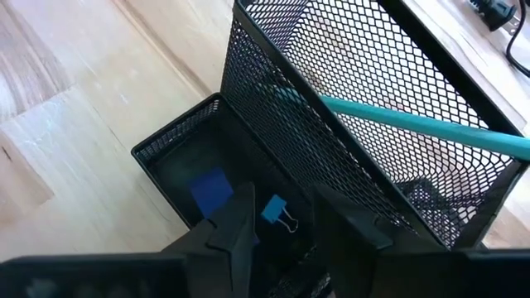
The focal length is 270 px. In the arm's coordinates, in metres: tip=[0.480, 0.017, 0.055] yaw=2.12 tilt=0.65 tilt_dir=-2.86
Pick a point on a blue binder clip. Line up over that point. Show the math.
Blue binder clip: at (277, 212)
Going straight down, the gripper lands at: (262, 203)
Gap right in the image ≈ 0.009 m
Gap up in the image ≈ -0.006 m
Image right, in the arm's axes = (cos(yaw), sin(yaw)) = (cos(2.12), sin(2.12)) = (-0.522, 0.853)
Image up, in the arm's axes = (-sin(yaw), cos(yaw)) = (-0.853, -0.522)
Move = gap right × image right + gap up × image up = 0.009 × (-0.522, 0.853) + (-0.006) × (-0.853, -0.522) = (0.000, 0.011) m
New position = tip + move = (0.480, 0.017) + (0.000, 0.011) = (0.480, 0.028) m
Length of the move = √(0.000² + 0.011²) = 0.011 m
Lined up before moving (within 0.02 m)? 0.011 < 0.02, so yes
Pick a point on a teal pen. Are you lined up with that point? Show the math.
Teal pen: at (414, 124)
Going straight down, the gripper lands at: (262, 203)
Gap right in the image ≈ 0.048 m
Gap up in the image ≈ 0.027 m
Image right, in the arm's axes = (cos(yaw), sin(yaw)) = (cos(2.12), sin(2.12)) = (-0.522, 0.853)
Image up, in the arm's axes = (-sin(yaw), cos(yaw)) = (-0.853, -0.522)
Move = gap right × image right + gap up × image up = 0.048 × (-0.522, 0.853) + 0.027 × (-0.853, -0.522) = (-0.048, 0.027) m
New position = tip + move = (0.480, 0.017) + (-0.048, 0.027) = (0.432, 0.044) m
Length of the move = √((-0.048)² + 0.027²) = 0.055 m
Lined up (within 0.02 m)? 0.055 ≥ 0.02, so no
